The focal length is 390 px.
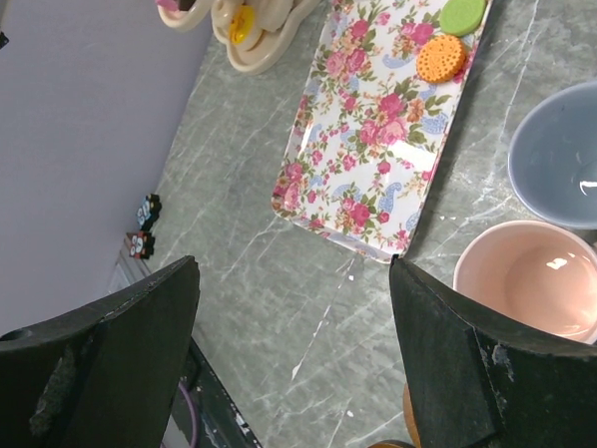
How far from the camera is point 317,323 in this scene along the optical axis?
463mm

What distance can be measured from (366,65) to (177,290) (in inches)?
16.07

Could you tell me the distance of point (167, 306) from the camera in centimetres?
11.6

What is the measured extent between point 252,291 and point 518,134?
0.403m

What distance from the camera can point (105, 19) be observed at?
657 millimetres

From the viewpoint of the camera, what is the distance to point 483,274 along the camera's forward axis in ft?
0.929

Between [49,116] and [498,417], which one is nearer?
[498,417]

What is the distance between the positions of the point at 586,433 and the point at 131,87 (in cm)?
81.6

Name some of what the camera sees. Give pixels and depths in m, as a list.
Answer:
- light blue mug [571, 159]: 0.261 m

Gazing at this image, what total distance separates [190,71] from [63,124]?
9.91 inches

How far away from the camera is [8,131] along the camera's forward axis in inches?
25.68

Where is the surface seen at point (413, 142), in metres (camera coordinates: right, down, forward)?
(0.119, -0.084, 0.399)

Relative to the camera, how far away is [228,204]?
0.622 m

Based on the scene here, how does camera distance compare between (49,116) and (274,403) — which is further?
(49,116)

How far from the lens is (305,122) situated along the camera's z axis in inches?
20.20

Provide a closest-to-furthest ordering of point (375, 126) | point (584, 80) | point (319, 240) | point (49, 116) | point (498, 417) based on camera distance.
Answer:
point (498, 417) < point (584, 80) < point (375, 126) < point (319, 240) < point (49, 116)

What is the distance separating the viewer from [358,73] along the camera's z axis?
0.461 meters

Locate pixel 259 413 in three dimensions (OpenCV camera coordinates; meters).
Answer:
(-0.051, 0.246, 0.514)
